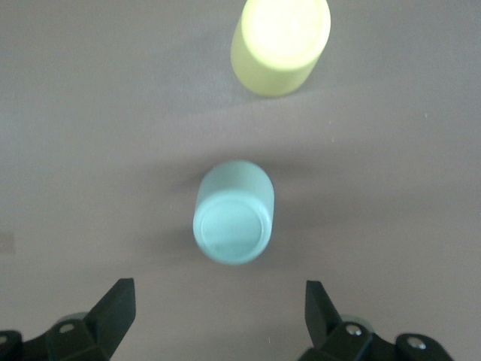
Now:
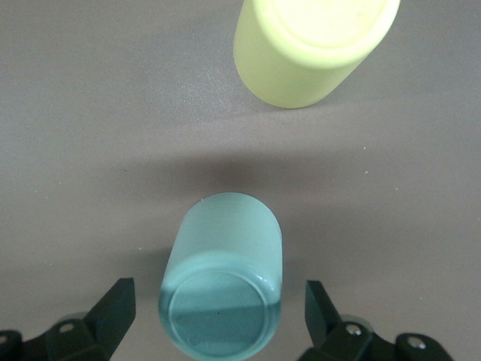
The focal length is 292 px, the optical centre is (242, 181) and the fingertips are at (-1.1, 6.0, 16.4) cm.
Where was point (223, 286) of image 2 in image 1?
[233, 211]
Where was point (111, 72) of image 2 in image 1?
[143, 78]
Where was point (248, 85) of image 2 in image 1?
[242, 82]
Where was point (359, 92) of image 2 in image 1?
[323, 82]
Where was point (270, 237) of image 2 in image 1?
[263, 186]
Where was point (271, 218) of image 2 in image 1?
[265, 176]
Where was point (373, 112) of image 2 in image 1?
[335, 96]
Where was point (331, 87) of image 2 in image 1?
[299, 80]
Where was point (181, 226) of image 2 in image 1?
[200, 186]
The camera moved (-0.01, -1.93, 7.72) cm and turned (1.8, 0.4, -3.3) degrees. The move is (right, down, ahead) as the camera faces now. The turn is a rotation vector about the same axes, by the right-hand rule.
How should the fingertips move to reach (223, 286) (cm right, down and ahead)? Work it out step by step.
Same point in image 1: (233, 211)
Lens distortion: small
Without the rotation = (233, 211) rotated by (-1.8, -0.4, 3.3) degrees = (229, 220)
Parallax in y = 220 - 286 = -66 px
Pixels from centre = 220 - 181 = 39 px
Depth = (focal length * move down - pixels from centre * move ahead) / parallax = (292 * (-1.93) - 39 * 7.72) / (-66) = (-563.56 - 301.08) / (-66) = -864.64 / (-66) = 13.1 cm
Right of the camera = (x - centre x) * depth / focal length = (223 - 242) * 13.1 / 292 = -0.9 cm
Down from the camera = (y - centre y) * depth / focal length = (286 - 181) * 13.1 / 292 = 4.7 cm
Offset = (right, down, depth) - fingertips = (-0.9, 4.7, 13.1) - (-1.1, 6.0, 16.4) = (0.2, -1.3, -3.3) cm
Between the fingers? maybe
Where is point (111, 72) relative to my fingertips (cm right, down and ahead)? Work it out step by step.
Same point in image 1: (143, 78)
Lens distortion: small
Without the rotation = (143, 78) rotated by (-1.8, -0.4, 3.3) degrees = (148, 82)
Parallax in x = 148 - 111 = 37 px
Pixels from centre = 148 - 242 = -94 px
Depth = (focal length * move right - pixels from centre * move ahead) / parallax = (292 * (-0.01) - (-94) * 7.72) / 37 = (-2.92 - (-725.68)) / 37 = 722.76 / 37 = 19.5 cm
Right of the camera = (x - centre x) * depth / focal length = (111 - 242) * 19.5 / 292 = -8.7 cm
Down from the camera = (y - centre y) * depth / focal length = (72 - 181) * 19.5 / 292 = -7.3 cm
Offset = (right, down, depth) - fingertips = (-8.7, -7.3, 19.5) - (-1.1, 6.0, 16.4) = (-7.6, -13.3, 3.1) cm
Between the fingers? no
